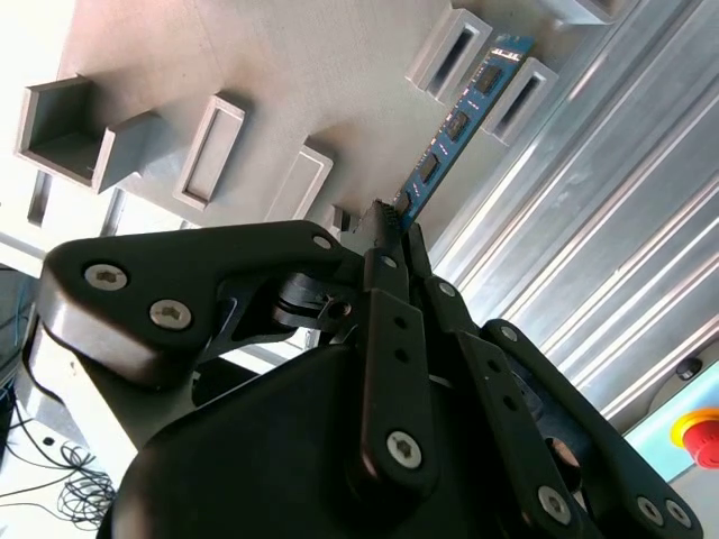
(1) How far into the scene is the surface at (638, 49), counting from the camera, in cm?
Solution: 20.9 cm
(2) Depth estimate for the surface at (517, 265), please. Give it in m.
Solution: 0.265 m
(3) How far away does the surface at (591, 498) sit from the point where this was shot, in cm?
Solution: 9.1 cm
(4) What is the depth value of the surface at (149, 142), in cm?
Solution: 22.6 cm
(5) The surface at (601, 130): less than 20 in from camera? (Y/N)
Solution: Y
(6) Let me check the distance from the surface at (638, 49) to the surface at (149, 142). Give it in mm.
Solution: 243 mm
